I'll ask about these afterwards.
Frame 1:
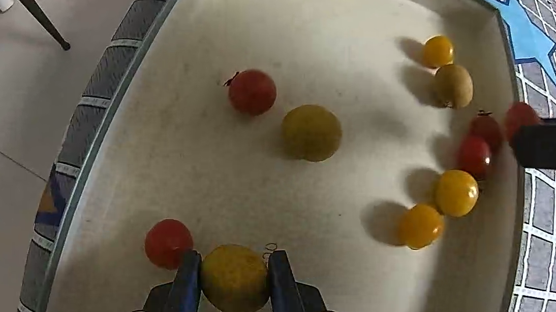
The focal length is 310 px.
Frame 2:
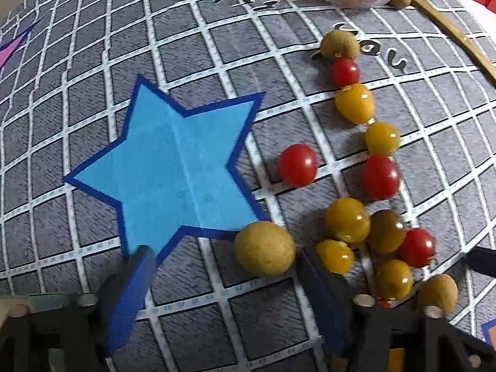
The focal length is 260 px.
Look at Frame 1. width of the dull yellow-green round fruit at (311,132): 3 cm
